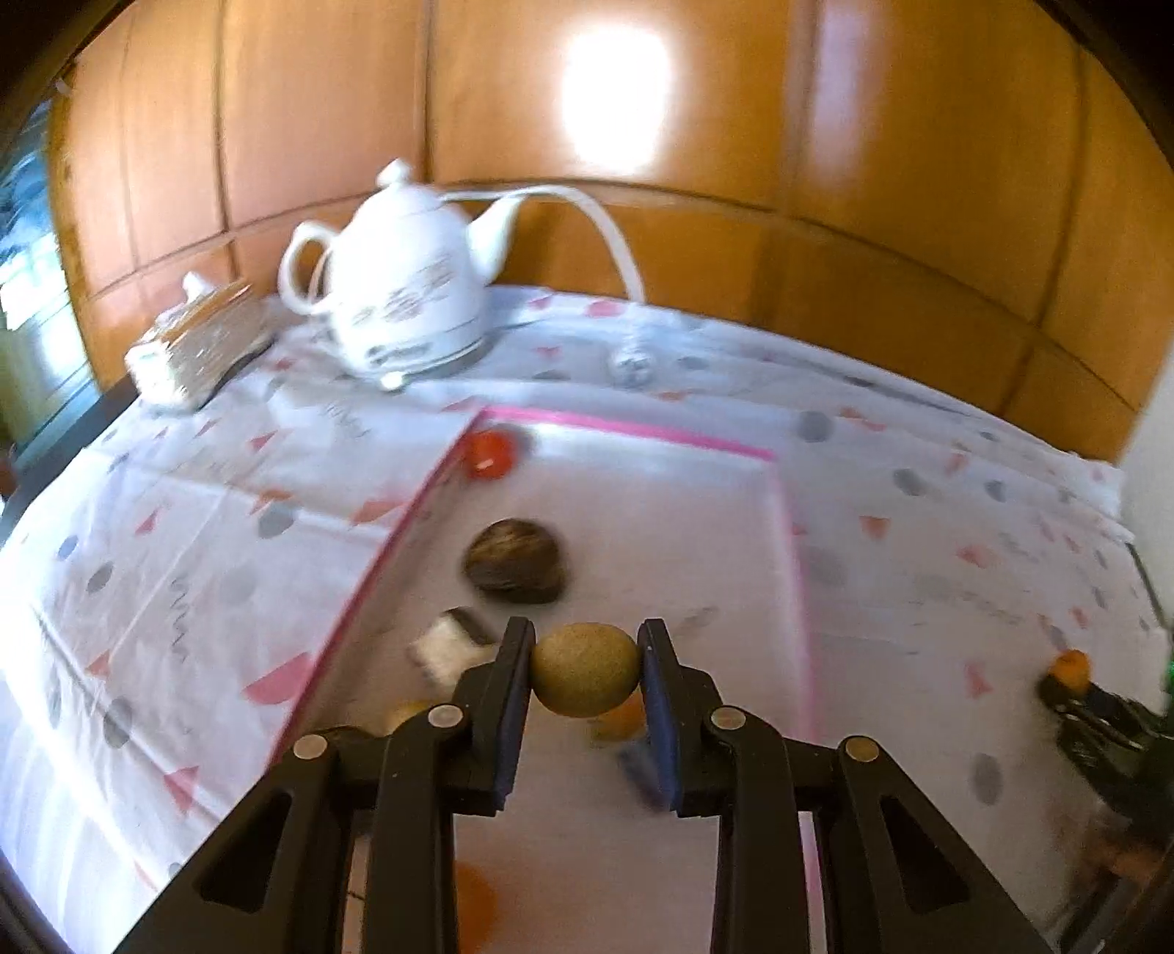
What's the depth of the white electric kettle located at (x=409, y=269) in this frame?
A) 12 inches B) 6 inches C) 3 inches
A
Do you know how wide the red cherry tomato located at (x=491, y=448) is?
1 inch
What distance is the red cherry tomato located at (x=491, y=448) from the camera at?
A) 15 inches B) 10 inches
B
